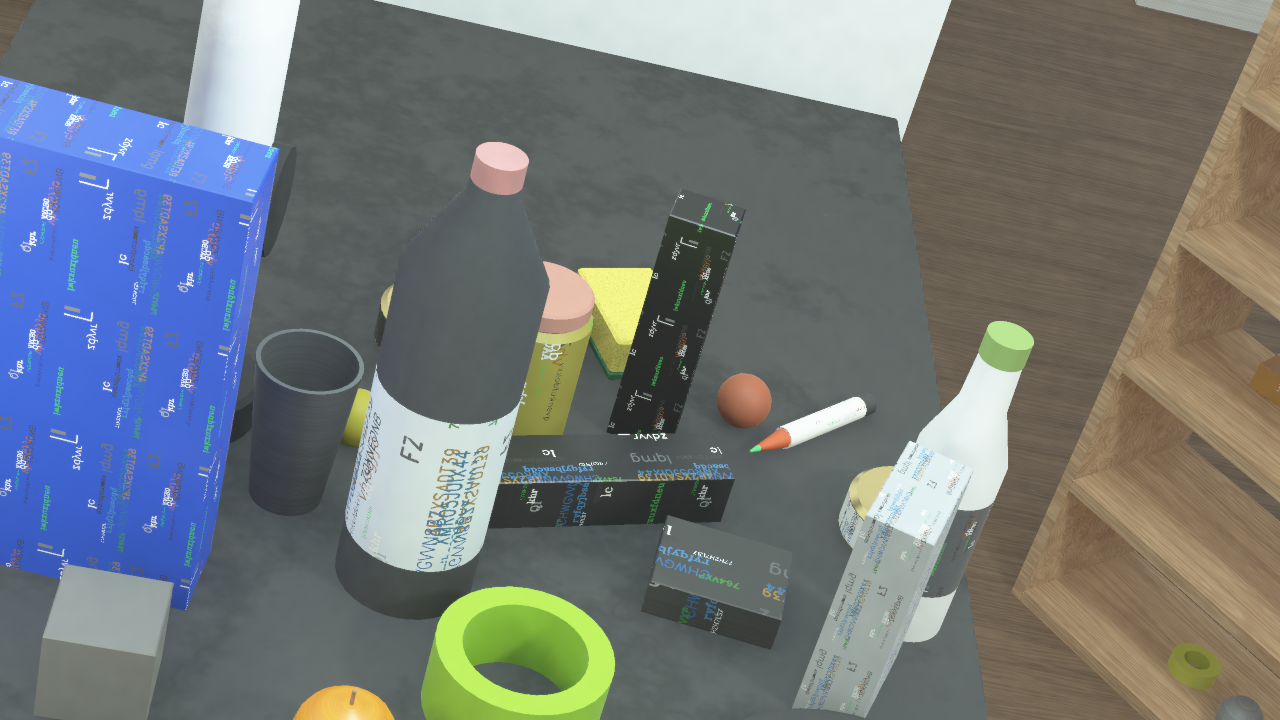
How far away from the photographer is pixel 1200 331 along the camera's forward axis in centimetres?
258.3

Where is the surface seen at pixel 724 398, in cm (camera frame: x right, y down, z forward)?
(6.1, 2.8, 161.1)

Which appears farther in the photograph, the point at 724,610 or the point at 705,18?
the point at 705,18

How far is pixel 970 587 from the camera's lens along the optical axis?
2.721 m

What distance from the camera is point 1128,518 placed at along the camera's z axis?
8.466 feet

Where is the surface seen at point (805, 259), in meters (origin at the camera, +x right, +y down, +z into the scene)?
(0.137, -0.083, 1.846)

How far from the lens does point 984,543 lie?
280.0 cm

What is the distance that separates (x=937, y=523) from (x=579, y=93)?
77.9 centimetres

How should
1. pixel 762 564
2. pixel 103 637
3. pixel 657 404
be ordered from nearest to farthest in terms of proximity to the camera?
pixel 103 637 < pixel 762 564 < pixel 657 404

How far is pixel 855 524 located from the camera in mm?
1532

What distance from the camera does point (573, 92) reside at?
1.983 m

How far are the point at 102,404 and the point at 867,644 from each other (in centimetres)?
47.3

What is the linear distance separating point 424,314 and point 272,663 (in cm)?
23.5

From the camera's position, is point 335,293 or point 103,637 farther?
point 335,293

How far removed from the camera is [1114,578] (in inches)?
109.41

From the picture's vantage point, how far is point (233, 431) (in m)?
1.468

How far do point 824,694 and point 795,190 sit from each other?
25.83 inches
